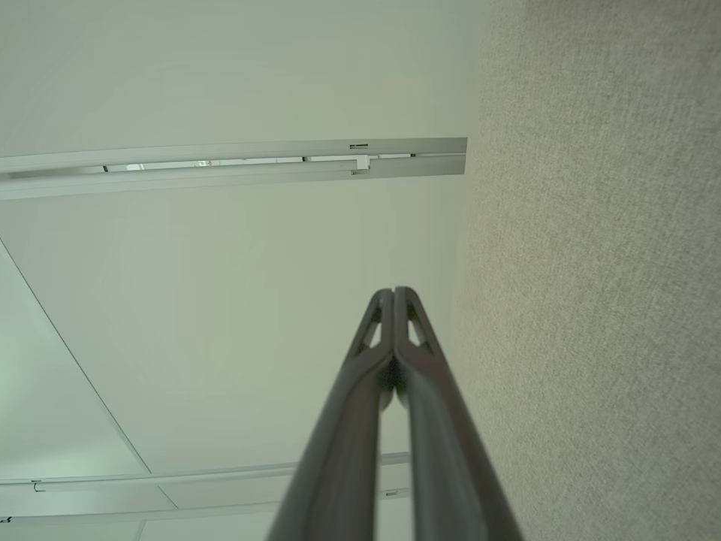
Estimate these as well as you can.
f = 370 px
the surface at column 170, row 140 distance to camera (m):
0.642
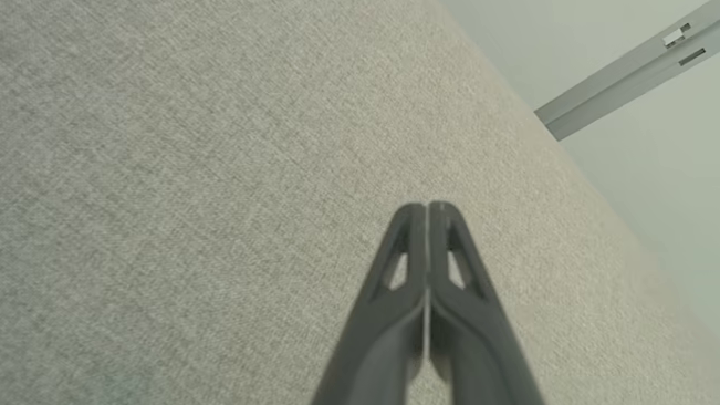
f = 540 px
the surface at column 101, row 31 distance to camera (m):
0.175
